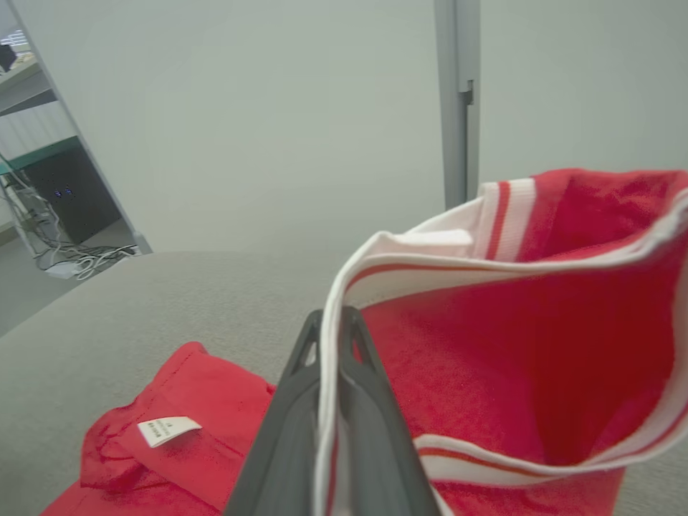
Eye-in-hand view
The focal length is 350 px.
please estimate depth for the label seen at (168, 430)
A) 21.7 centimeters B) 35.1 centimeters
A
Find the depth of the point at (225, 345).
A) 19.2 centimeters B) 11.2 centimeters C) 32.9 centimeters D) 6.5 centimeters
C
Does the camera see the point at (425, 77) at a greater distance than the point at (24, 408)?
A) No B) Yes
B
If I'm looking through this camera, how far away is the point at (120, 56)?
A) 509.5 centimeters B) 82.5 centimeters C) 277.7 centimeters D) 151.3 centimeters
B
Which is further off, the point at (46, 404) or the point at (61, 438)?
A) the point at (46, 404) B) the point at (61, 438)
A
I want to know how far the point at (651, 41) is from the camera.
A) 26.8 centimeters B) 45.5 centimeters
B
